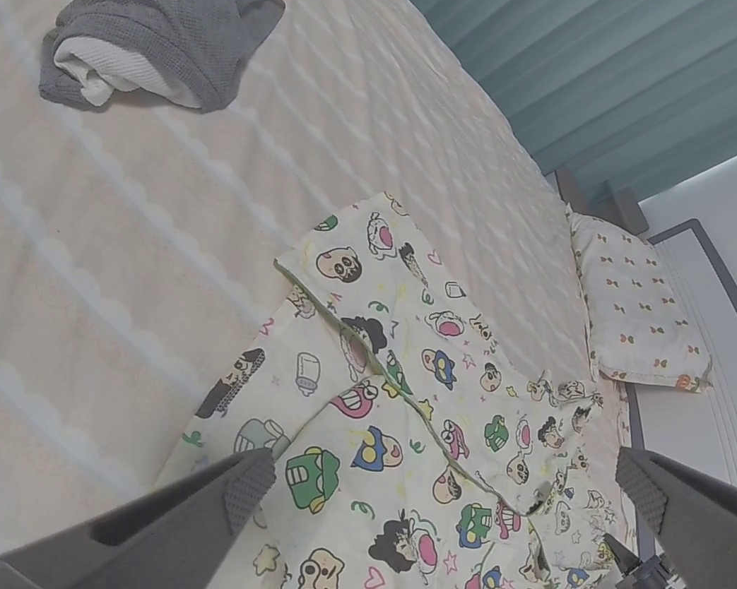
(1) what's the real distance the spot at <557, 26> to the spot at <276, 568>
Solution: 160.9 cm.
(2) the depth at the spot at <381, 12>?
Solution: 74.4 cm.
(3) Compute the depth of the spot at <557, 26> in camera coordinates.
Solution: 102.5 cm.
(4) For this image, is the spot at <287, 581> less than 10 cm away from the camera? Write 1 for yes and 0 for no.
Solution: 0
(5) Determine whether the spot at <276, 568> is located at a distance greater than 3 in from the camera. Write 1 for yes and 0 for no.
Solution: 1
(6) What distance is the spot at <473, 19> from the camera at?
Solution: 111.6 cm.
